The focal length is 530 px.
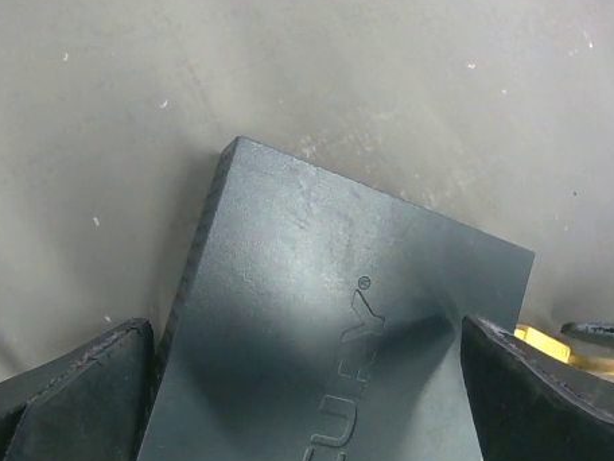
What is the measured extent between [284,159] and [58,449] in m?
0.083

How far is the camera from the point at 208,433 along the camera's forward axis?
0.423 feet

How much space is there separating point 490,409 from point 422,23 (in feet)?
0.415

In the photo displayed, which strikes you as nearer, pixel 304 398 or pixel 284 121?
pixel 304 398

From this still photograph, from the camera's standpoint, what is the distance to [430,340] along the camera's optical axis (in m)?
0.150

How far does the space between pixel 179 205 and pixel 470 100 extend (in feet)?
0.350

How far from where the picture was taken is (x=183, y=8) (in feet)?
0.513

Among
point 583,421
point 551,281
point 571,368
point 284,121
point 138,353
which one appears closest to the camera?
point 583,421

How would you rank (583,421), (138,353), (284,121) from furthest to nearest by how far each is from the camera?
(284,121) > (138,353) > (583,421)

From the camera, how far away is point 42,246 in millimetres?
142

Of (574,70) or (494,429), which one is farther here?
(574,70)

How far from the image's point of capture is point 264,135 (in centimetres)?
16.3

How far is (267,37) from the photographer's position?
0.164 metres

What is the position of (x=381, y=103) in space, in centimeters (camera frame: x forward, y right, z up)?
(17.6, 2.4, 4.2)

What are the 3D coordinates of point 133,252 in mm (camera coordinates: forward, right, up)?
(150, -50, -6)

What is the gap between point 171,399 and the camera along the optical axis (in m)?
0.126

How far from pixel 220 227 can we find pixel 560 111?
0.464 feet

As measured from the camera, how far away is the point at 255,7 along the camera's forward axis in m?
0.163

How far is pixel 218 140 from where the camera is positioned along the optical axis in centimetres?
15.9

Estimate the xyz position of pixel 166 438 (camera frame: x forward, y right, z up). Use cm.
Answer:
(12.6, -3.5, -5.1)

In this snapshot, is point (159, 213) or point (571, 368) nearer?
point (571, 368)

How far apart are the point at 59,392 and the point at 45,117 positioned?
83 mm

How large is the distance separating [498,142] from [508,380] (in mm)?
105
